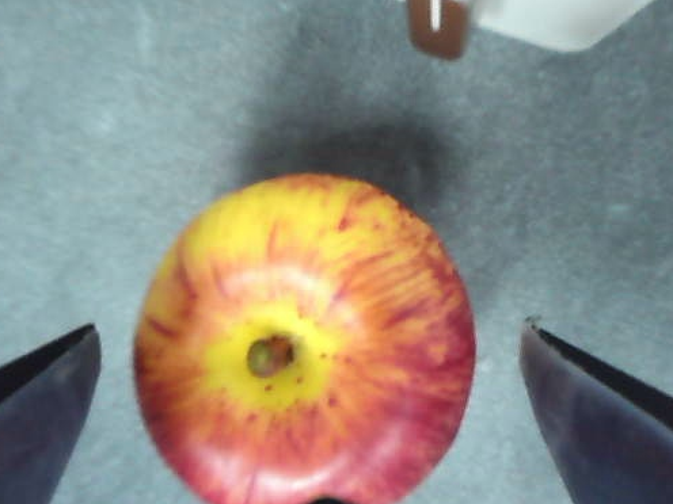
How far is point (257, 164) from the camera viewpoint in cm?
17.4

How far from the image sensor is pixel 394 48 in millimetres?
169

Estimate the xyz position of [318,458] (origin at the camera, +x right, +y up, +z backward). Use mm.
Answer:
(-3, -35, -105)

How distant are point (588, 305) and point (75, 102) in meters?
0.156

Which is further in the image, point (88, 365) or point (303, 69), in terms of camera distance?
point (303, 69)

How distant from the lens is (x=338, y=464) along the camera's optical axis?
105 millimetres

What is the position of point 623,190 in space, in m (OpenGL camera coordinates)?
(0.078, 0.017, -0.168)

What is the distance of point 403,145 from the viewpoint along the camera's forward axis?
17.1 cm

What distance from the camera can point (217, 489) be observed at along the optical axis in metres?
0.108

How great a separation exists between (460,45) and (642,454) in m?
0.069

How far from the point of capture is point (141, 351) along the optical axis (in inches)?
4.49

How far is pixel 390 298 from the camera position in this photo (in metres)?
0.107

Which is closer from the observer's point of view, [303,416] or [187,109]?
[303,416]

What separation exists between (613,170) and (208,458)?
0.422 ft

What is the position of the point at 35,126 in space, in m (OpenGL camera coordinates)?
(-0.088, 0.037, -0.177)

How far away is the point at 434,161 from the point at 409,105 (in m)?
0.018

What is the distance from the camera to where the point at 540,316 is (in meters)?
0.172

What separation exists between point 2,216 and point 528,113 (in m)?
0.155

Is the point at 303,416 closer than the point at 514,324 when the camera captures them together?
Yes

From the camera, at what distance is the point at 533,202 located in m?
0.170

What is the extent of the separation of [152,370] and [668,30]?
156mm
